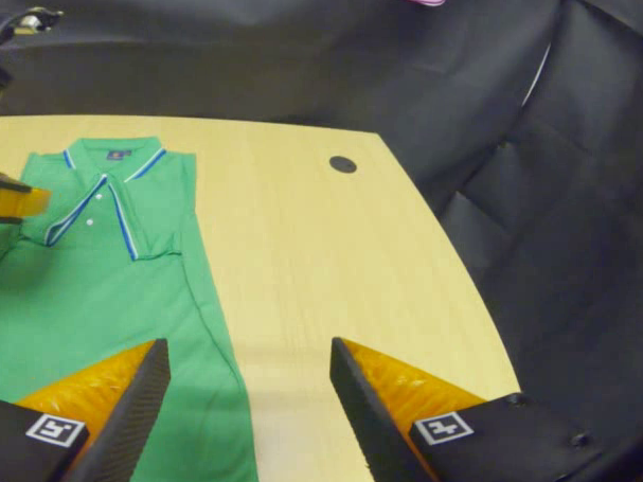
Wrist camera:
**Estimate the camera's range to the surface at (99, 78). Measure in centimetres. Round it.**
48 centimetres

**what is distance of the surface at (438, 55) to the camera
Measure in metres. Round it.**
0.62 metres

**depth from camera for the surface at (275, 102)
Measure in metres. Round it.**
0.65 metres

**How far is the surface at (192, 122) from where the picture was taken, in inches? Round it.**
24 inches

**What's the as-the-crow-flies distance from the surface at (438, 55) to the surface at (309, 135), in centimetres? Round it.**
37 centimetres

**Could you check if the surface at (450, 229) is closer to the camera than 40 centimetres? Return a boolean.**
false

